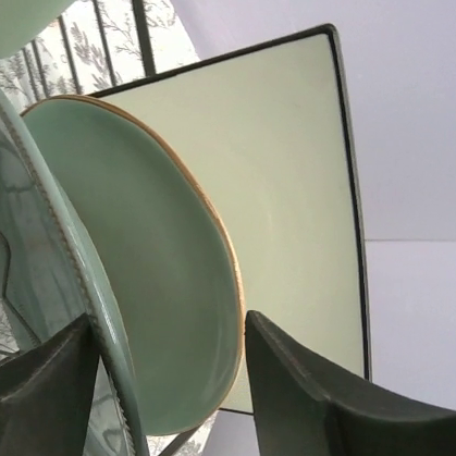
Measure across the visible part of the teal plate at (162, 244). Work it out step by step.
Physical size ≈ 14.7 cm
Edge pixels: (95, 99), (216, 408)
Apparent size = sqrt((216 - 95)^2 + (408 - 99)^2) = 332 px
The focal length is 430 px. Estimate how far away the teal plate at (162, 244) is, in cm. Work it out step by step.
Depth = focal length * physical size / apparent size = 430 * 14.7 / 332 = 19.0 cm
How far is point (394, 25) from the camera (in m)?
0.40
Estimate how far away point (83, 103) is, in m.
0.18
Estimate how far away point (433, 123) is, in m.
0.46
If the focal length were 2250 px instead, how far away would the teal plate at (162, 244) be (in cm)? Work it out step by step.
Depth = focal length * physical size / apparent size = 2250 * 14.7 / 332 = 99.6 cm
